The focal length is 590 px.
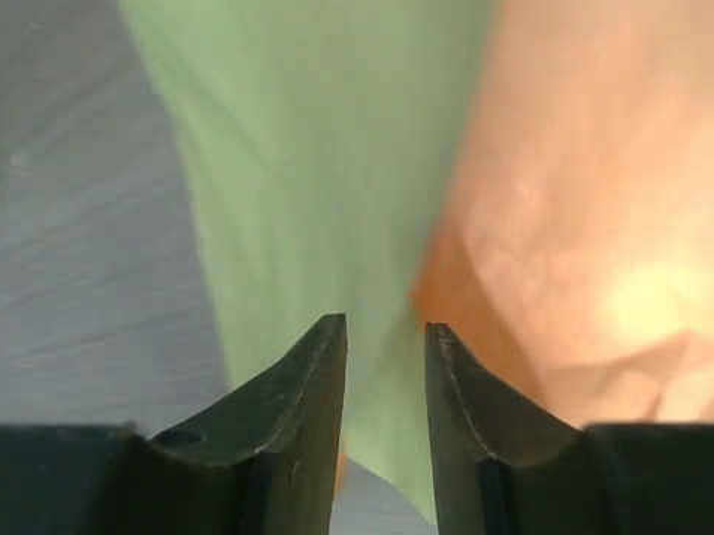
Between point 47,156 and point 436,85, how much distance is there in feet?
0.995

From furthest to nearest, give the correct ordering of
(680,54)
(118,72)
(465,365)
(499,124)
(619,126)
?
(118,72) → (499,124) → (619,126) → (680,54) → (465,365)

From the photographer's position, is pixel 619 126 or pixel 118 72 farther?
pixel 118 72

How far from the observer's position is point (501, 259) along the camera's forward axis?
27.1 cm

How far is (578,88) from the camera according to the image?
224 mm

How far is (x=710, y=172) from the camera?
211 millimetres

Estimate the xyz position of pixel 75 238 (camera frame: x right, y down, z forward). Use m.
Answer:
(-0.207, -0.022, 0.443)

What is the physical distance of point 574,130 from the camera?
0.231 m

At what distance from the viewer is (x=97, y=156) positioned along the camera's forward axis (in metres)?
0.392

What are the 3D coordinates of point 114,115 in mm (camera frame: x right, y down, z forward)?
(-149, -94, 368)

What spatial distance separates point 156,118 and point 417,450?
0.250m

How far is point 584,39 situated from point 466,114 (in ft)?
0.185

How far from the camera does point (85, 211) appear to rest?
423 mm

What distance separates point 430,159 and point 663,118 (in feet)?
0.326

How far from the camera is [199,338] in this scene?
0.415 m

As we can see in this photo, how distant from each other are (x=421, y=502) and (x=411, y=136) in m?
0.227

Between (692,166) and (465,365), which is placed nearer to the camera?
(465,365)

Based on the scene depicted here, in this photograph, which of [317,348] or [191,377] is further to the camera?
[191,377]

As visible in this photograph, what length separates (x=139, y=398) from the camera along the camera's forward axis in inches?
19.21

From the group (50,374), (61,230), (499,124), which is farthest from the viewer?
(50,374)

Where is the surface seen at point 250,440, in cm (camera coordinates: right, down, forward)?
(-1.3, 2.1, 7.2)

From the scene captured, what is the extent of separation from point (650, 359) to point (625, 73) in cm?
12.4

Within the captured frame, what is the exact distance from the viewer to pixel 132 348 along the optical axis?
0.464 metres
